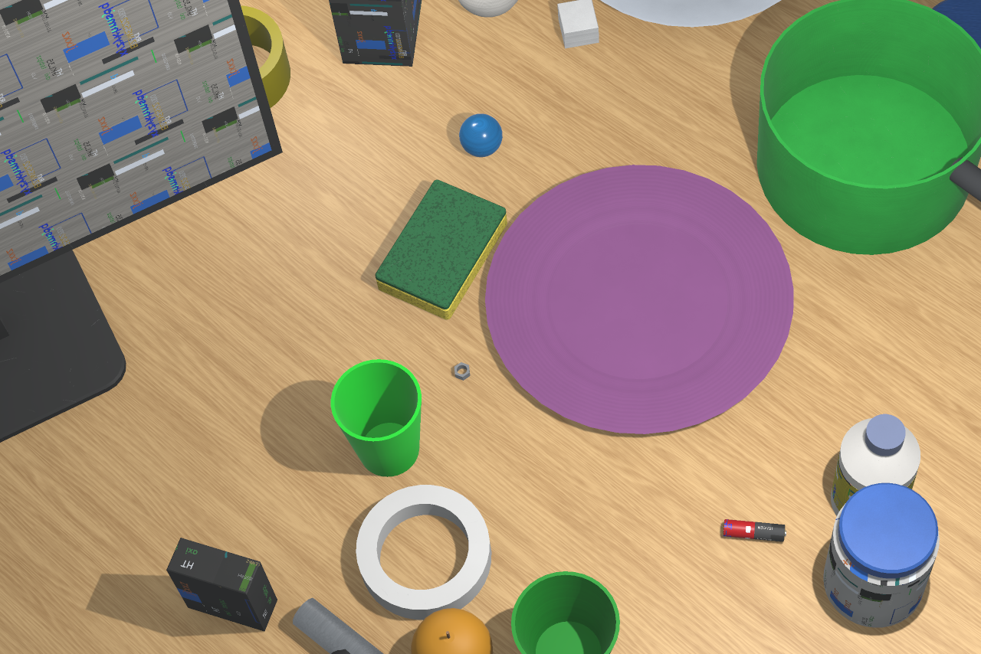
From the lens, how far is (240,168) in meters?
1.727

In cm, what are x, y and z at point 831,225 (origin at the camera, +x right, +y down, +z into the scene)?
(29.7, -8.8, 174.4)

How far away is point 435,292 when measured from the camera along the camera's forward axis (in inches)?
69.06

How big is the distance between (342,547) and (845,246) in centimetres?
51.5

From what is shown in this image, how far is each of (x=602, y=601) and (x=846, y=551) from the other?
0.194 metres

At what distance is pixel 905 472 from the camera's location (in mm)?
1566

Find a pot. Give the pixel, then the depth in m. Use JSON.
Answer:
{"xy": [871, 125], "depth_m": 1.832}

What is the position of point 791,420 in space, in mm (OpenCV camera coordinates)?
(256, 80, 1702)

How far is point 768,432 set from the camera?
5.572ft

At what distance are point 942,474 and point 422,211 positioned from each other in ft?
1.667

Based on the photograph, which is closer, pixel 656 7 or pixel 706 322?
pixel 706 322

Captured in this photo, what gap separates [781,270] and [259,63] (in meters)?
0.542

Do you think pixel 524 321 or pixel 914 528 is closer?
pixel 914 528

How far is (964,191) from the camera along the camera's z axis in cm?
175.2

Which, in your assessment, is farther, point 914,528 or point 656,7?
point 656,7

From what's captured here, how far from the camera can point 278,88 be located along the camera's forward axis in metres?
1.881

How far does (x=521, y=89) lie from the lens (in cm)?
188.1

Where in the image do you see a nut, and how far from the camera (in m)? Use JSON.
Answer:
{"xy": [460, 367], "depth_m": 1.743}

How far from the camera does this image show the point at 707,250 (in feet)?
5.843
